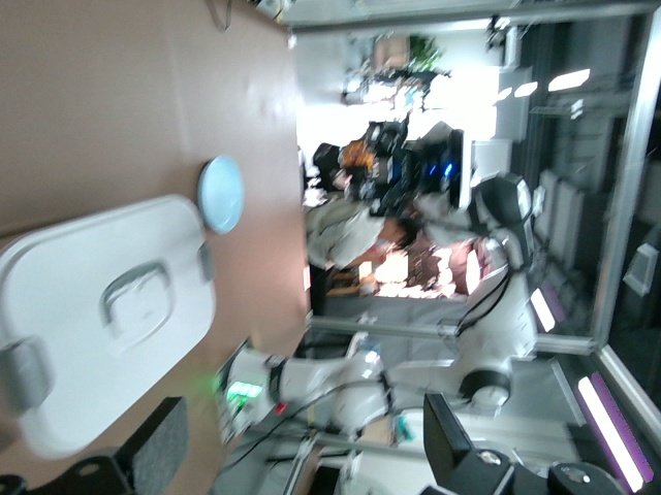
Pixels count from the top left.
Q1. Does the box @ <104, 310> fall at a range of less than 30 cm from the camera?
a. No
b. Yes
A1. a.

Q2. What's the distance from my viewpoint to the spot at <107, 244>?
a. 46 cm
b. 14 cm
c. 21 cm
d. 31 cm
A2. a.

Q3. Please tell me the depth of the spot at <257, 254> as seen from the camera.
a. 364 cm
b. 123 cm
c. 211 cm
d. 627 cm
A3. b.

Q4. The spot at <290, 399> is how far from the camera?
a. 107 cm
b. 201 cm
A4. a.

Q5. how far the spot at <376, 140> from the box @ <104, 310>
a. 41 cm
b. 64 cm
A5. a.

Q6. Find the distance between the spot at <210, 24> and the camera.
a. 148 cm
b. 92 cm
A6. b.

